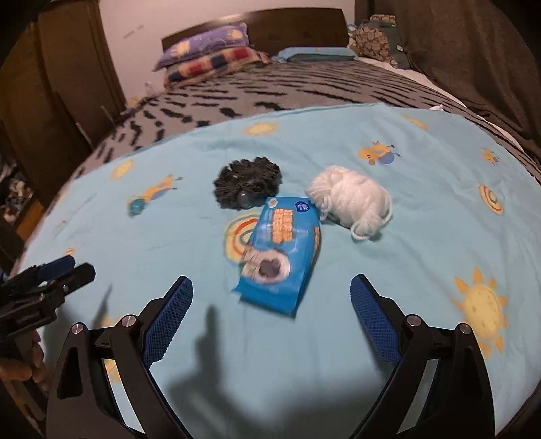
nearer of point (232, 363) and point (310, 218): point (232, 363)
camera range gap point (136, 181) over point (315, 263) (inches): 5.8
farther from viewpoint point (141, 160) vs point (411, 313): point (141, 160)
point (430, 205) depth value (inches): 5.8
